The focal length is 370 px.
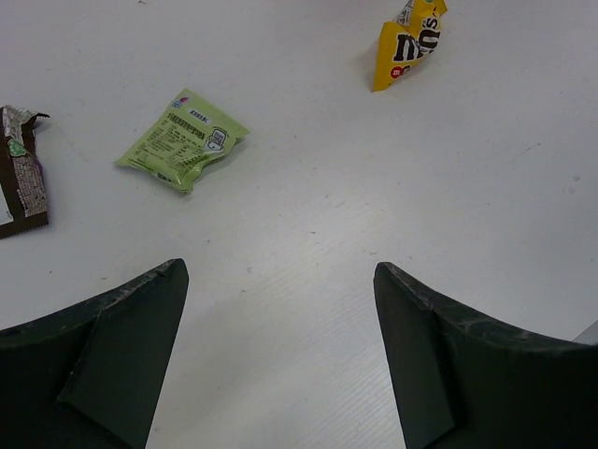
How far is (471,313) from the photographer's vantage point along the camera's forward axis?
0.298 feet

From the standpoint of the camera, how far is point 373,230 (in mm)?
337

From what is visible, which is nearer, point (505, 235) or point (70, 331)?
point (70, 331)

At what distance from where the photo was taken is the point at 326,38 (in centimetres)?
40.0

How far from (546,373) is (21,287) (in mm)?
379

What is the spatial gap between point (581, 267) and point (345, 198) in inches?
8.83

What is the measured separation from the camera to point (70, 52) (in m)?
0.387

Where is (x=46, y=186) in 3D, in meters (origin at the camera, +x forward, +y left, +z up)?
(0.342, 0.232, 0.039)

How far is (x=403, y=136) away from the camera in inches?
14.44

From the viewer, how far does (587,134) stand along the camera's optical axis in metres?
0.372

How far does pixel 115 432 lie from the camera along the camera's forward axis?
0.093 meters

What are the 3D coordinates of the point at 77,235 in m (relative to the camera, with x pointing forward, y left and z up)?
(0.329, 0.194, -0.006)

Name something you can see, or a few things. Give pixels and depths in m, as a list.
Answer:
- green pouch [182, 140]: 0.353 m
- yellow bag [406, 47]: 0.353 m

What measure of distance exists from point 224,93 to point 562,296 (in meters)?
0.373

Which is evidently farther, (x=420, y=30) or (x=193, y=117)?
(x=420, y=30)

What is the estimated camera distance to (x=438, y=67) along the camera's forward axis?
0.393 metres

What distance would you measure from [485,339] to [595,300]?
34.7cm

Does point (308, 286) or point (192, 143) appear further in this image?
point (192, 143)
